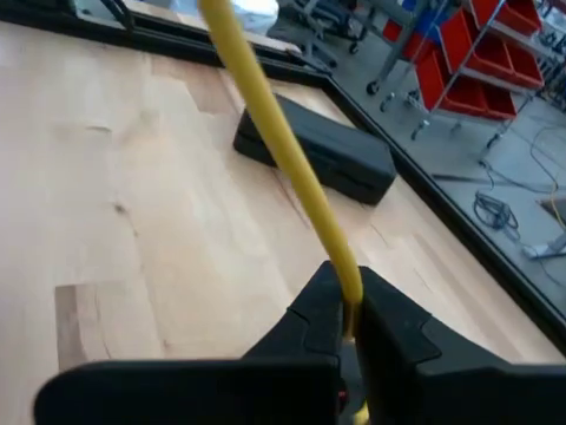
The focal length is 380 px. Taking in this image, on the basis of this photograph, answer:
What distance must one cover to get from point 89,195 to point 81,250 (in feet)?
0.161

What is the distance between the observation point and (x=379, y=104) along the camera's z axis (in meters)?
3.141

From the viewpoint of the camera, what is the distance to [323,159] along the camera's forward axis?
1.157 ft

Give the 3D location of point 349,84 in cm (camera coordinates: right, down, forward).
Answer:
(57.1, -109.0, 321.3)

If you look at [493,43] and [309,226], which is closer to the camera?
[309,226]

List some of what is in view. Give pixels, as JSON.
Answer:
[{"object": "yellow cord", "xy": [275, 124]}]

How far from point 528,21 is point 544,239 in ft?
4.993

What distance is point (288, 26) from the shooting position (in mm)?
3375

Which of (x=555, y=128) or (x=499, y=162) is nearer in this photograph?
(x=499, y=162)

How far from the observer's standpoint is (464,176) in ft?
8.781

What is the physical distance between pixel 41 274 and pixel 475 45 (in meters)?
2.953

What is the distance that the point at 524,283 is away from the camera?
0.337m

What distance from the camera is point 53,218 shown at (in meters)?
0.233

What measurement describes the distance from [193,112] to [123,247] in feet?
0.633

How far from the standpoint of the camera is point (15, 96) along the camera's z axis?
0.306 metres

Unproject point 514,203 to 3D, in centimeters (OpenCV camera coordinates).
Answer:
(168.7, -6.4, 264.0)

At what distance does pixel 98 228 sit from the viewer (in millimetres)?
240

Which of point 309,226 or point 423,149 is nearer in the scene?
point 309,226
